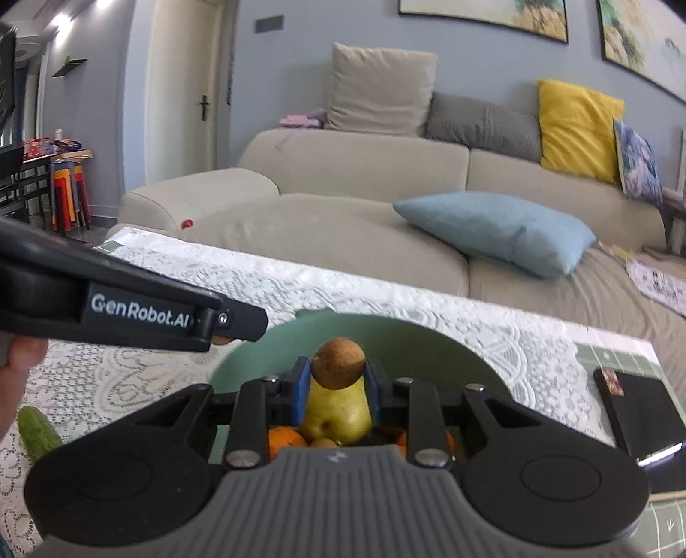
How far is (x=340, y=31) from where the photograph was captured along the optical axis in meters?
1.159

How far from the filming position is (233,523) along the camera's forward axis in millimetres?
38

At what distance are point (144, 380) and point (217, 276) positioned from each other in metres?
0.255

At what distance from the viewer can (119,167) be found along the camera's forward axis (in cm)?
186.4

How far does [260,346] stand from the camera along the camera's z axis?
232 millimetres

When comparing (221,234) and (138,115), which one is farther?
(138,115)

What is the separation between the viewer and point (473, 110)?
1.060m

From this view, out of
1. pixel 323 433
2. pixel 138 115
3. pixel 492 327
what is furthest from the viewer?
pixel 138 115

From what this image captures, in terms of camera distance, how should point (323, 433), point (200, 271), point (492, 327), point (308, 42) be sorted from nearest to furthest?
point (323, 433) → point (492, 327) → point (200, 271) → point (308, 42)

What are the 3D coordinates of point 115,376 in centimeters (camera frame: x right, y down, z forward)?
(-23.6, 9.3, 27.3)

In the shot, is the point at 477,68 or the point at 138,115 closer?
the point at 477,68

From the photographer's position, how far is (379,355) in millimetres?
265

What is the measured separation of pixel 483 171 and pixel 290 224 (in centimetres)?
78.5

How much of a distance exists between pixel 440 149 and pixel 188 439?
127.3 cm

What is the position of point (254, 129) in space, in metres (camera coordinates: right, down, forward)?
(-0.433, -0.827, 1.488)

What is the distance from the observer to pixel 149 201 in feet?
2.671

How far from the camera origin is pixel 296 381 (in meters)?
0.107

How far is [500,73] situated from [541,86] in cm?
18.7

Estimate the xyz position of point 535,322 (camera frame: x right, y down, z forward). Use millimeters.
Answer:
(308, 52, 432)

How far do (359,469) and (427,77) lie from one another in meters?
1.429

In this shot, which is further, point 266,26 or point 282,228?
point 266,26

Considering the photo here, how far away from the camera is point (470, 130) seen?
1068 millimetres
